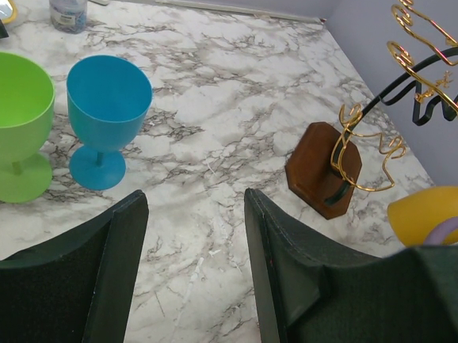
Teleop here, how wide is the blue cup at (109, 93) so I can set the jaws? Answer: I'd say 7 cm.
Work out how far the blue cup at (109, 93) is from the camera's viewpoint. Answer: 35 cm from the camera.
